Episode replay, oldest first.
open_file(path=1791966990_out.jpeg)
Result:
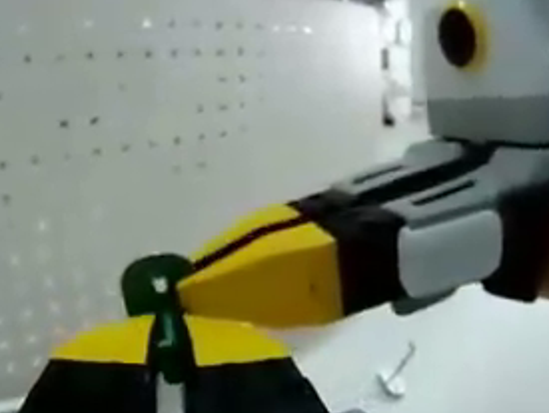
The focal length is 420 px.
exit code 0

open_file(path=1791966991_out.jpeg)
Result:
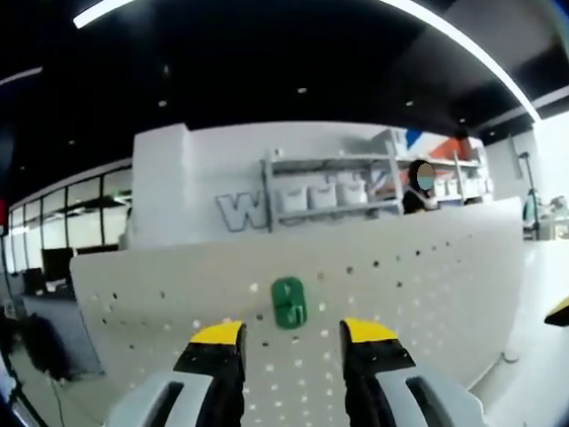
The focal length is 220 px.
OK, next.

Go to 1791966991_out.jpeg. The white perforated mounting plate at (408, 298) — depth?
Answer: 17.3 centimetres.
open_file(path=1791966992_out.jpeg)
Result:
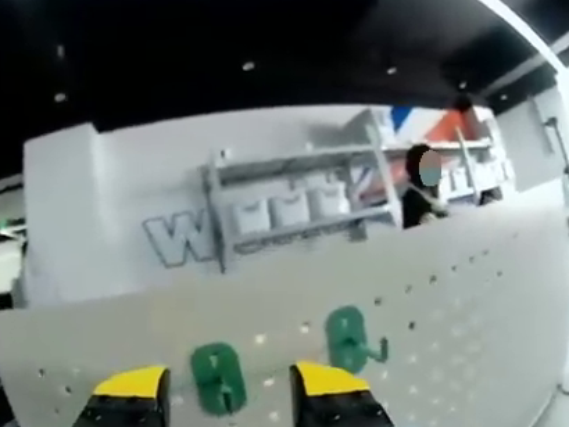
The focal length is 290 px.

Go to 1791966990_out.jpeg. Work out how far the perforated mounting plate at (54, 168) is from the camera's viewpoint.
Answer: 29.1 centimetres.
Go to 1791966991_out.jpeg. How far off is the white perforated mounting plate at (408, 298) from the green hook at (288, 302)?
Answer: 12.0 centimetres.
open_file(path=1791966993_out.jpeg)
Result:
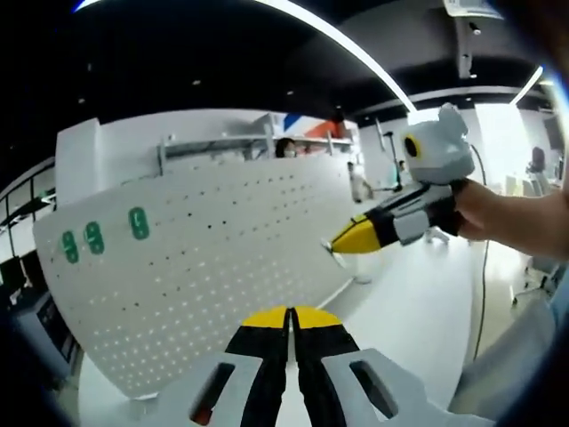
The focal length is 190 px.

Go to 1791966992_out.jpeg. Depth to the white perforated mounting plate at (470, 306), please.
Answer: 20.2 centimetres.
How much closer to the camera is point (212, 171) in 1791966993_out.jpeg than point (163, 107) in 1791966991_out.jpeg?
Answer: 173.4 centimetres.
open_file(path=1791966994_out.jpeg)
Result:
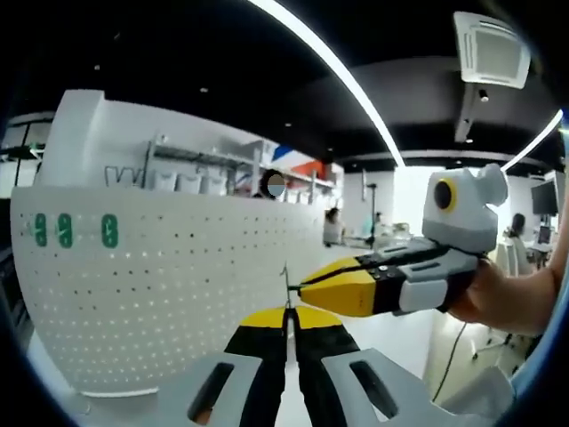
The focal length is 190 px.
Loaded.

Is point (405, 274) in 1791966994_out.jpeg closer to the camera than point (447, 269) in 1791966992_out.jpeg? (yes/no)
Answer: Yes.
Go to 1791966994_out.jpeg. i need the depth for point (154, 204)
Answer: 21.7 centimetres.
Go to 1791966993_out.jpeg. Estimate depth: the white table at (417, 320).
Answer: 29.3 centimetres.
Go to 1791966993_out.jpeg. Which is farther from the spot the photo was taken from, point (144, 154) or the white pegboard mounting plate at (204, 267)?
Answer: Point (144, 154).
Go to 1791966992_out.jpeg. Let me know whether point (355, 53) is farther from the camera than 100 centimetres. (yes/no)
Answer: Yes.
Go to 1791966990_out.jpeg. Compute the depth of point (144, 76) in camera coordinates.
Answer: 32.5 centimetres.
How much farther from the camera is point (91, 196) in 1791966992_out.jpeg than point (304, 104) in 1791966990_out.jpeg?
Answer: 159.5 centimetres.
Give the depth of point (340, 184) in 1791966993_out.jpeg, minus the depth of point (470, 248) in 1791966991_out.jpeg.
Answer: 28.6 centimetres.
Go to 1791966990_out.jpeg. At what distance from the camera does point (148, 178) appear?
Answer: 35.2 centimetres.
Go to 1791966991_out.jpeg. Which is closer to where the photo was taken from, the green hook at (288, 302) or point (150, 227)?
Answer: The green hook at (288, 302).
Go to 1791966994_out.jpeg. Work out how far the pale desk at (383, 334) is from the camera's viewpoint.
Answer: 42.8 centimetres.
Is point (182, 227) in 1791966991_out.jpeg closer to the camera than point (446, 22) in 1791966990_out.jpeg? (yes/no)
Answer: No.
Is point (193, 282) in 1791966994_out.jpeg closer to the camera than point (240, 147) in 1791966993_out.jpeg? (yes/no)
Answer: Yes.
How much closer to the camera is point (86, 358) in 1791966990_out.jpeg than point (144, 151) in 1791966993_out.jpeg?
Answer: 186.5 centimetres.
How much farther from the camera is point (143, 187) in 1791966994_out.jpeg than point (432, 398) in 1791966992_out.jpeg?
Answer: 179.2 centimetres.
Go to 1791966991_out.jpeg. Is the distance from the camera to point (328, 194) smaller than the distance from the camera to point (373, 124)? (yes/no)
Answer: Yes.
